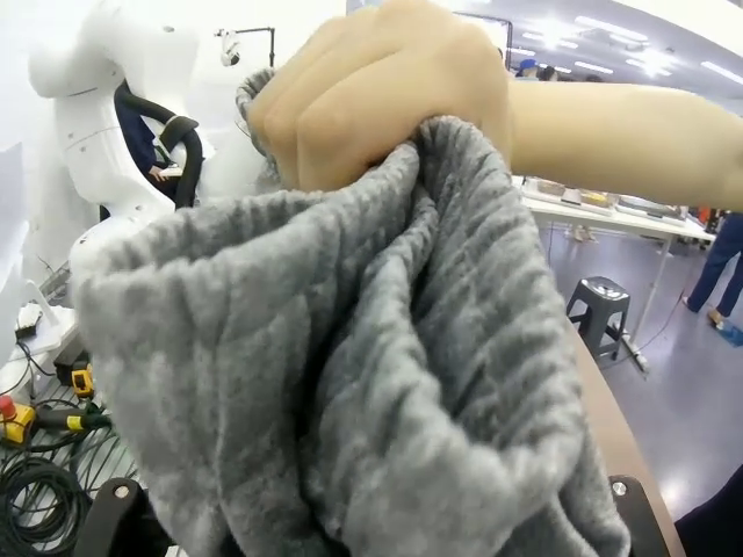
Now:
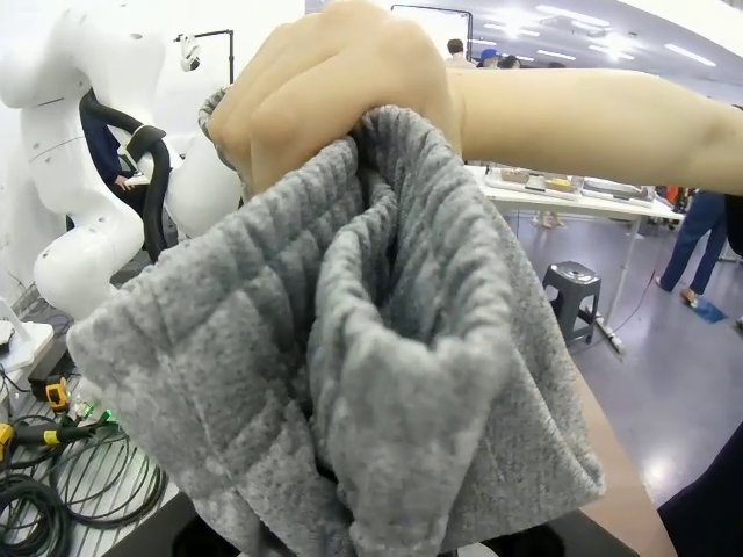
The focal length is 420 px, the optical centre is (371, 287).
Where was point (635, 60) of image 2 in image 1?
[671, 77]
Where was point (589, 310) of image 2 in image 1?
[616, 326]
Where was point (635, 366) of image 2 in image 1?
[658, 385]
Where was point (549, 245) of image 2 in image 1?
[580, 259]
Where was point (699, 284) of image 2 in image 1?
[726, 307]
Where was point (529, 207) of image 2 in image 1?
[563, 219]
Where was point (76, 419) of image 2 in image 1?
[101, 406]
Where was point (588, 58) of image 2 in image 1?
[625, 72]
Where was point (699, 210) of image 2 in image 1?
[730, 232]
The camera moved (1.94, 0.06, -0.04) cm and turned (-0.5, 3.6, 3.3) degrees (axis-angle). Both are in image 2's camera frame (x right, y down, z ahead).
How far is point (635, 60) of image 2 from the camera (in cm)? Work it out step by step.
In image 1: (671, 77)
Lens distortion: too large to triangulate
Depth ≈ 429.5 cm
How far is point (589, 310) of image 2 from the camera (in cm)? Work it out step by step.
In image 1: (616, 326)
Lens distortion: too large to triangulate
Depth ≈ 217.0 cm
